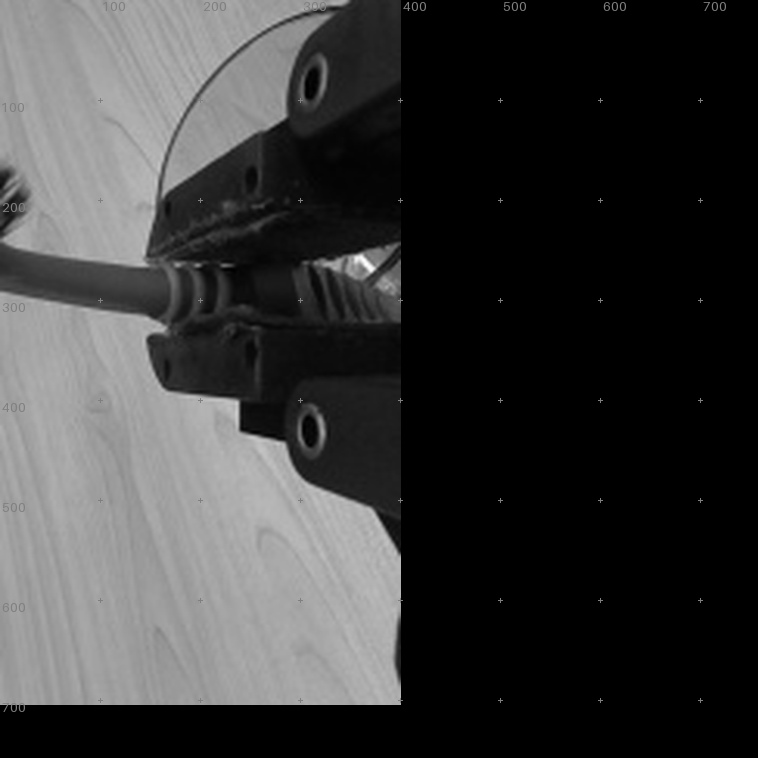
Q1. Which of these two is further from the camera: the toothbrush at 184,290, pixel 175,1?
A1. Pixel 175,1.

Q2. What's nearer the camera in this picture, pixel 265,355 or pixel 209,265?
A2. Pixel 265,355.

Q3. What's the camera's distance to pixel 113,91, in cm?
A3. Approx. 36.1 centimetres.

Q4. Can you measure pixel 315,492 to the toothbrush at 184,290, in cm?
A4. Approx. 16.6 centimetres.

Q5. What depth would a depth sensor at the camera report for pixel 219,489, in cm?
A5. Approx. 27.1 centimetres.

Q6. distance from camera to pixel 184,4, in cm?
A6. Approx. 34.1 centimetres.

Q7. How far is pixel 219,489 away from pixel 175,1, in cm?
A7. Approx. 24.7 centimetres.

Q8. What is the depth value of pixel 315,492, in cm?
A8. Approx. 24.6 centimetres.

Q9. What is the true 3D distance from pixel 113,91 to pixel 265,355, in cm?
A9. Approx. 31.9 centimetres.

